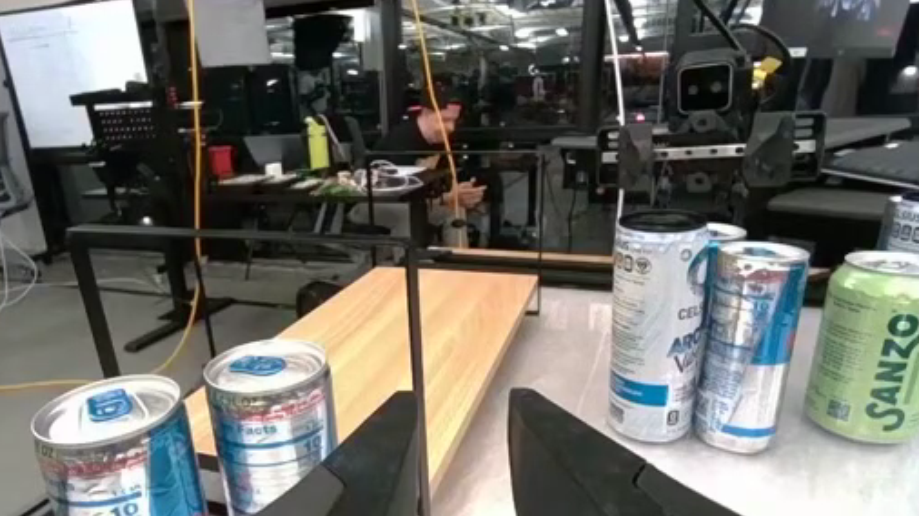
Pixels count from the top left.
Question: Passing an item from the spot of the green can seen at (892,295) to the spot of the silver can seen at (266,378), which image direction does it move: left or right?
Answer: Left

Question: If the camera fired its flash, would the green can seen at (892,295) catch less of that light than the silver can seen at (266,378)?
Answer: Yes

Question: Scanning the photo from left to right, which object comes up first: the green can seen at (892,295) or the silver can seen at (266,378)?
Answer: The silver can

Question: Suppose a person claims the green can seen at (892,295) is closer to the lens than the silver can seen at (266,378). Is that person wrong or right?
Answer: Wrong

